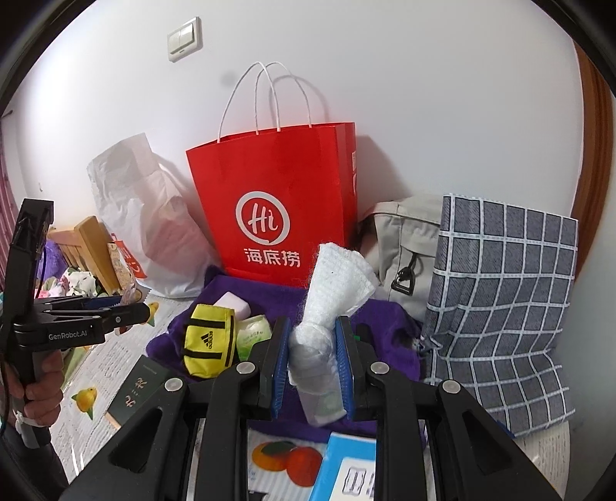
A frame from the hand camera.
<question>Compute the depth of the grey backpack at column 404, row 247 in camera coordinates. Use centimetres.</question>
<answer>30.3 cm</answer>
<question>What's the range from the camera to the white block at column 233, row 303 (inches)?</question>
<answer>14.4 in</answer>
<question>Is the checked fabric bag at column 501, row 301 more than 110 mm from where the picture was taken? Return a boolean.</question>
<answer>True</answer>
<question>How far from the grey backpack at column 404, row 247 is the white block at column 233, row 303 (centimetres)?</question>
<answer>27.3 cm</answer>
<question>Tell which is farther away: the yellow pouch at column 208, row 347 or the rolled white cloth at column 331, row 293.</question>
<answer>The yellow pouch</answer>
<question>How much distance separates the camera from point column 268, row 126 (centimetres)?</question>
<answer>35.9 cm</answer>
